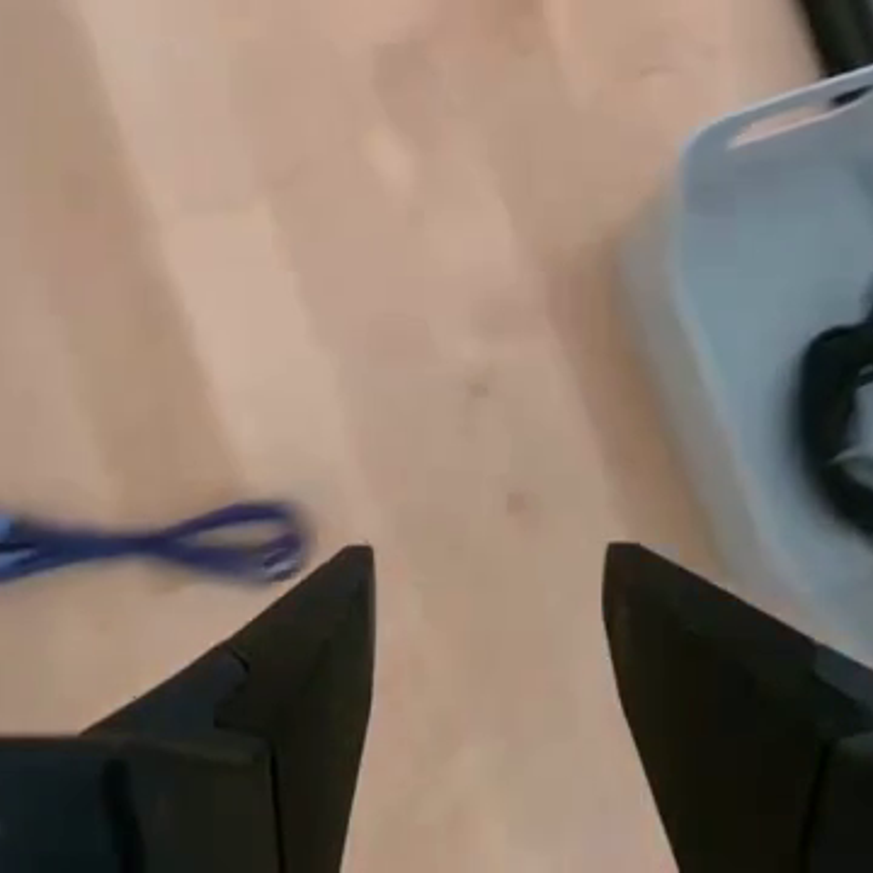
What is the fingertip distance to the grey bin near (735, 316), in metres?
0.266
